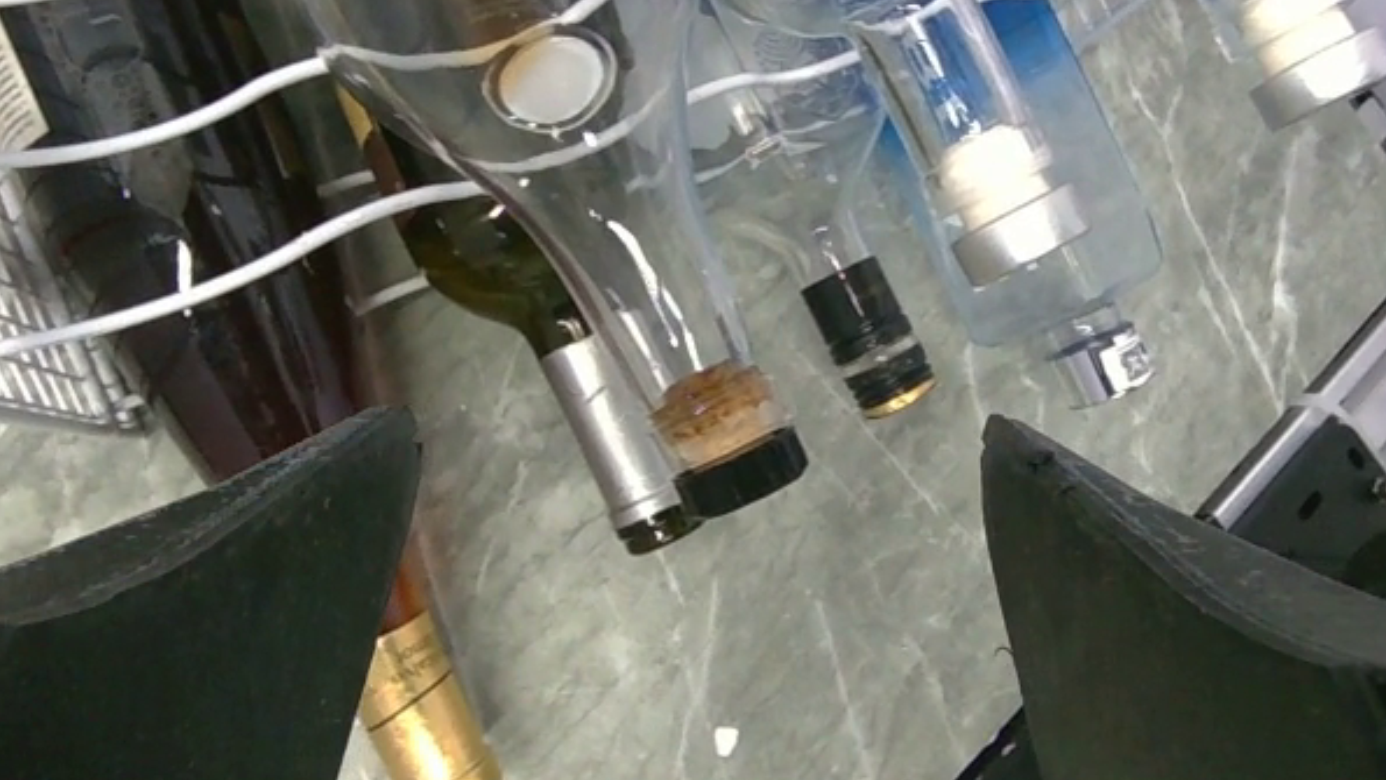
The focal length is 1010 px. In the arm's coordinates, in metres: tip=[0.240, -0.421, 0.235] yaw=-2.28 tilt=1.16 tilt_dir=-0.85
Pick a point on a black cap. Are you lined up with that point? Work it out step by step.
Black cap: pixel (730, 485)
Where the gripper would land if lowered vertically: (528, 514)
Error right in the image ≈ 0.023 m
Error up in the image ≈ -0.002 m
Image right, in the arm's axes = (cos(yaw), sin(yaw)) = (cos(-2.28), sin(-2.28)) = (-0.651, -0.759)
Image up, in the arm's axes = (-sin(yaw), cos(yaw)) = (0.759, -0.651)
Move = error right × image right + error up × image up = 0.023 × (-0.651, -0.759) + (-0.002) × (0.759, -0.651) = (-0.016, -0.016) m
Target = tip + move = (0.240, -0.421) + (-0.016, -0.016) = (0.224, -0.437) m
Length of the move = √((-0.016)² + (-0.016)²) = 0.023 m
Lined up (within 0.02 m)? 0.023 ≥ 0.02, so no
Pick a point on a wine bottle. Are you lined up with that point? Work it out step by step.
Wine bottle: pixel (483, 264)
Where the gripper would land if lowered vertically: (528, 514)
Error right in the image ≈ -0.024 m
Error up in the image ≈ 0.071 m
Image right, in the arm's axes = (cos(yaw), sin(yaw)) = (cos(-2.28), sin(-2.28)) = (-0.651, -0.759)
Image up, in the arm's axes = (-sin(yaw), cos(yaw)) = (0.759, -0.651)
Move = error right × image right + error up × image up = -0.024 × (-0.651, -0.759) + 0.071 × (0.759, -0.651) = (0.070, -0.028) m
Target = tip + move = (0.240, -0.421) + (0.070, -0.028) = (0.310, -0.449) m
Length of the move = √(0.070² + (-0.028)²) = 0.075 m
Lined up (within 0.02 m)? 0.075 ≥ 0.02, so no
